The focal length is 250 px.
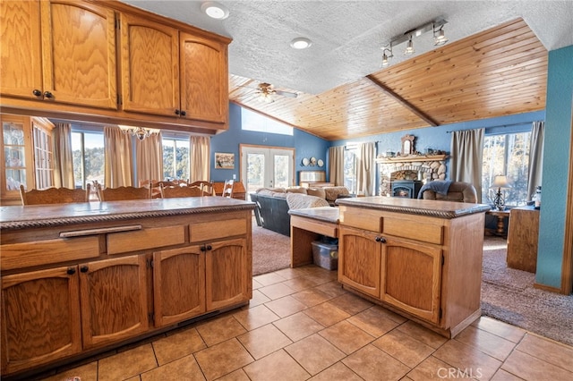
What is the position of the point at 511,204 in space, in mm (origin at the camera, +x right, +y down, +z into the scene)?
(4865, 300, 5477)

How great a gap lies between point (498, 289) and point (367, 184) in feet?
19.6

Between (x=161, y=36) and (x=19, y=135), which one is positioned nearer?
(x=161, y=36)

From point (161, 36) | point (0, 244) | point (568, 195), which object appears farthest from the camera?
point (568, 195)

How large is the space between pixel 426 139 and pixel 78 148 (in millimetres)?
8925

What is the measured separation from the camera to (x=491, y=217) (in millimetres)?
5270

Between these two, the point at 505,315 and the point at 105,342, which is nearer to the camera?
the point at 105,342

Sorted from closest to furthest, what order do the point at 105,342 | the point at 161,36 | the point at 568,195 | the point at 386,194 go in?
the point at 105,342, the point at 161,36, the point at 568,195, the point at 386,194

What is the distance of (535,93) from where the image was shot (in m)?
4.59

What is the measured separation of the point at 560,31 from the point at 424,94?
326 cm

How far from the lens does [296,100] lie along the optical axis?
23.5ft

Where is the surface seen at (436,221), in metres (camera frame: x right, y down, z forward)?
(1.05, 0.22, 1.77)

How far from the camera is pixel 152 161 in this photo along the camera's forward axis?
6.83 m

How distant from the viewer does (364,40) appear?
2.17 m

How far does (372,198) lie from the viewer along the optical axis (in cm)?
258

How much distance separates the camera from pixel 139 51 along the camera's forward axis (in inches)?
74.3

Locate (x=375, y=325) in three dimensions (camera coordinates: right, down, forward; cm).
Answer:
(70, 106, 200)

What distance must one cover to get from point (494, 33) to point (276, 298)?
4.54m

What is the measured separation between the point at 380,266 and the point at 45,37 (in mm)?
2860

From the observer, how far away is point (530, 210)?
3068mm

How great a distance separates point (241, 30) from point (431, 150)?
20.6 feet

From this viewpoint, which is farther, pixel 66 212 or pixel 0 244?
pixel 66 212

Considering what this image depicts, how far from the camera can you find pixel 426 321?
1.91 m
